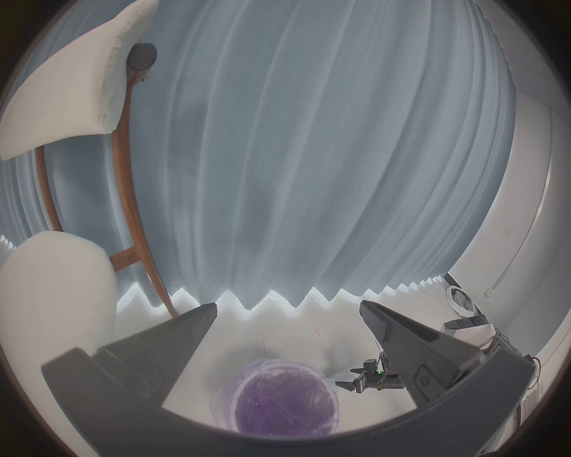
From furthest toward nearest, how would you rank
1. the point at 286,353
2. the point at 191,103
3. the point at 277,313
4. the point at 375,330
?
the point at 277,313 → the point at 286,353 → the point at 191,103 → the point at 375,330

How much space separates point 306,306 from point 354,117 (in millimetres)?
762

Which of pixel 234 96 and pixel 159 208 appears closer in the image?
pixel 234 96

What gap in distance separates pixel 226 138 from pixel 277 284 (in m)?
0.571

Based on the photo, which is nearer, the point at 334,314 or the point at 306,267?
the point at 306,267

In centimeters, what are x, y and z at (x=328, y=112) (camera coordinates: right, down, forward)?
(9.6, -25.8, 28.4)

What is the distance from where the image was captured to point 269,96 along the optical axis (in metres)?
0.264

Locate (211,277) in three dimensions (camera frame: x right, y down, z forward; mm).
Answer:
(-235, 156, 458)

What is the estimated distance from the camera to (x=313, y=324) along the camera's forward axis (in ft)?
2.052

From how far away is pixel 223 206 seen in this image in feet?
1.179

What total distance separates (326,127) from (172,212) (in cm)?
44.6

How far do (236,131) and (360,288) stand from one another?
89.5cm

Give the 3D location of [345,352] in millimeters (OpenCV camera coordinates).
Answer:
(264, 533, 531)

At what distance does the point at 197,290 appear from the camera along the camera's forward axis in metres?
0.467

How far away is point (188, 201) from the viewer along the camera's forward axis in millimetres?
311

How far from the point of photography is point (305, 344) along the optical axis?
1.752 ft

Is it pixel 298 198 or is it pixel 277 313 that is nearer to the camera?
pixel 298 198

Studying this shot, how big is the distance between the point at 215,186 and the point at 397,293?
130.2 cm

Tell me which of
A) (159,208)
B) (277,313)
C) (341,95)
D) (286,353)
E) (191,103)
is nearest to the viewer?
(191,103)

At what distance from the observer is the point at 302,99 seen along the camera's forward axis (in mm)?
234

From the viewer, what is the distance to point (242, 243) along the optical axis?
0.463 meters

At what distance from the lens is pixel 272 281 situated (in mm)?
608

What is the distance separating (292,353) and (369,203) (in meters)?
0.639
